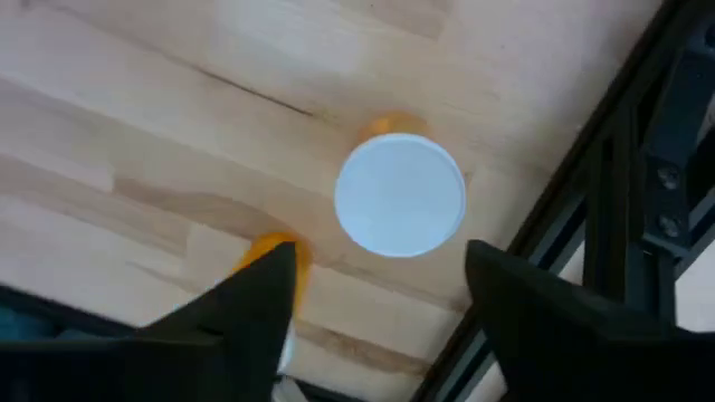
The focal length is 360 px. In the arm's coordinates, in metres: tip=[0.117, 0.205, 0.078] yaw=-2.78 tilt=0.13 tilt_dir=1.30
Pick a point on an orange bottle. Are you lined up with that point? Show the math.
Orange bottle: at (399, 194)
Going straight down, the gripper lands at: (389, 220)
Gap right in the image ≈ 0.004 m
Gap up in the image ≈ 0.010 m
Image right, in the arm's axes = (cos(yaw), sin(yaw)) = (cos(-2.78), sin(-2.78)) = (-0.935, -0.354)
Image up, in the arm's axes = (-sin(yaw), cos(yaw)) = (0.354, -0.935)
Move = gap right × image right + gap up × image up = 0.004 × (-0.935, -0.354) + 0.010 × (0.354, -0.935) = (0.000, -0.011) m
Target = tip + move = (0.117, 0.205) + (0.000, -0.011) = (0.117, 0.194) m
Distance to move = √(0.000² + (-0.011)²) = 0.011 m
Lined up (within 0.02 m)? 0.011 < 0.02, so yes
